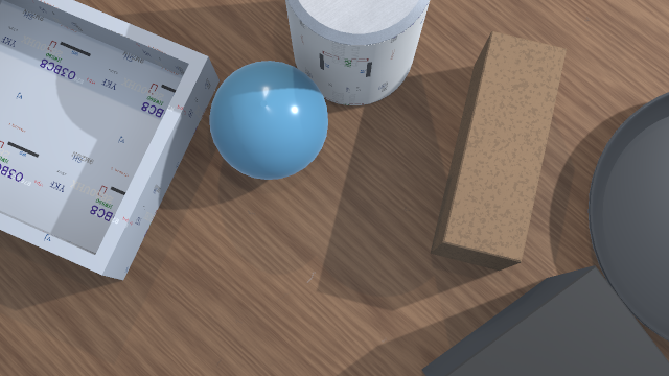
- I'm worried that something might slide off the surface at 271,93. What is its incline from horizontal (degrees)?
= 11
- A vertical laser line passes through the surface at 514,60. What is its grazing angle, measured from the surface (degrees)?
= 90
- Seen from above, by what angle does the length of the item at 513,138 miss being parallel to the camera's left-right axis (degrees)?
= 76
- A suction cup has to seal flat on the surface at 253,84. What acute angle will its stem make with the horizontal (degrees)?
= 66
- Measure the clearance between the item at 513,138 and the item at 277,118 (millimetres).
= 75
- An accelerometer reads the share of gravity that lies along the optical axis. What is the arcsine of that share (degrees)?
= 80
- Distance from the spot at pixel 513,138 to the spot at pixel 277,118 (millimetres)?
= 125
